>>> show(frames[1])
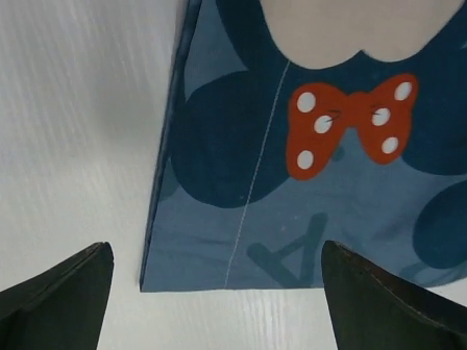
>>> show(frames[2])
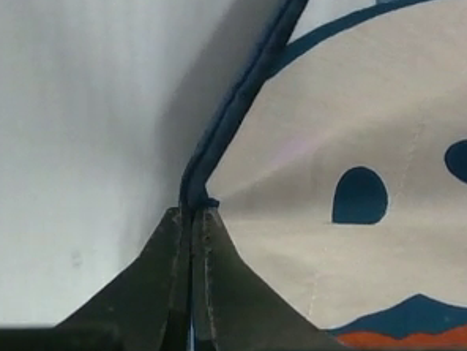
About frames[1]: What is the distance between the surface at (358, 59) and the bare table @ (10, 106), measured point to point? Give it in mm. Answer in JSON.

{"value_mm": 154}

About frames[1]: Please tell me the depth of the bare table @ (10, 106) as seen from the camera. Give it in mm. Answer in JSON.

{"value_mm": 155}

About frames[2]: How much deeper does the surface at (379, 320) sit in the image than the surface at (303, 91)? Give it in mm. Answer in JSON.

{"value_mm": 43}

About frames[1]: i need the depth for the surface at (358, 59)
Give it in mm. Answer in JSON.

{"value_mm": 199}

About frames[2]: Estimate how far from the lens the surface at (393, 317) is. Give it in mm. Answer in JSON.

{"value_mm": 189}

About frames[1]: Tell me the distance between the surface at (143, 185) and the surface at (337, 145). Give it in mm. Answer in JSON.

{"value_mm": 102}

